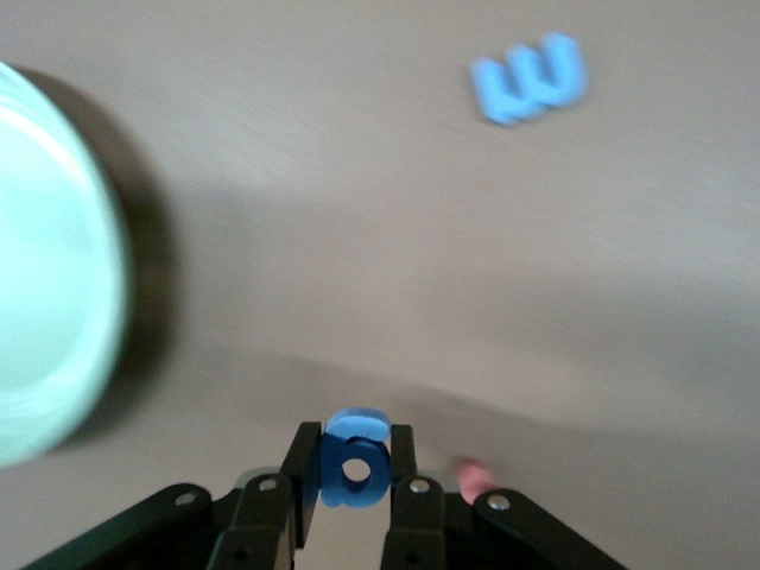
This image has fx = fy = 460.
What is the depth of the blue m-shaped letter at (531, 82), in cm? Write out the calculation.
Physical size ≈ 2.7 cm
Opposite edges: (519, 46), (542, 112)
Size in pixels = √((542 - 519)² + (112 - 46)²) = 70 px
Distance = focal length · physical size / size in pixels = 460 · 2.7 / 70 = 17.7 cm
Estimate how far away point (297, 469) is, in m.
0.131
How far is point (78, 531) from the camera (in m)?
0.248
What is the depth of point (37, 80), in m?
0.216
